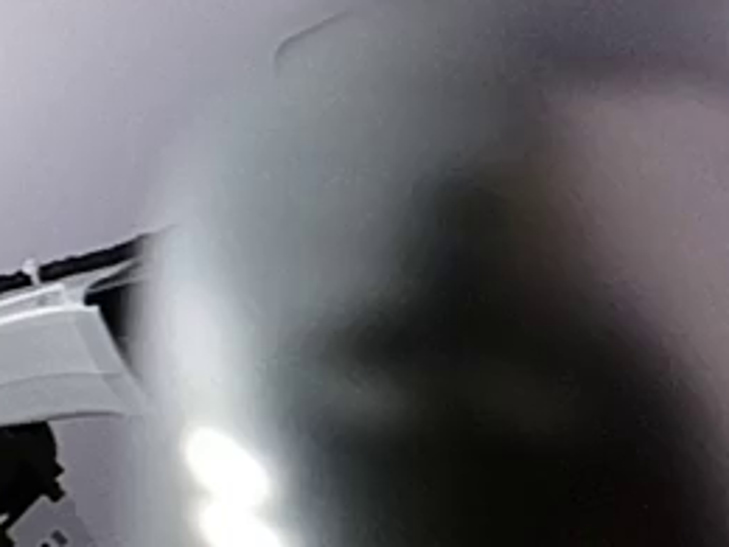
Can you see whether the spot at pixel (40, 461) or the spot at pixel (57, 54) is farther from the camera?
the spot at pixel (57, 54)
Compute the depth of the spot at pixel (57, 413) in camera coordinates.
around 0.373 m
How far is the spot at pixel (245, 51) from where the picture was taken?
around 0.659 m
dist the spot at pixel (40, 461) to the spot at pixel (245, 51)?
around 0.321 m
